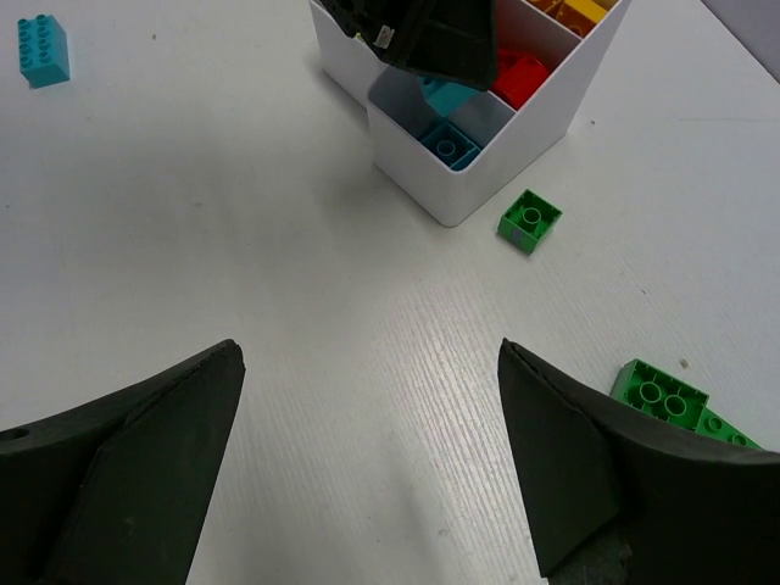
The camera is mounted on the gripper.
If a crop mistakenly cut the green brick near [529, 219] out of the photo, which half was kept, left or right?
Left
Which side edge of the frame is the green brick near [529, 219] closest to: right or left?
Right
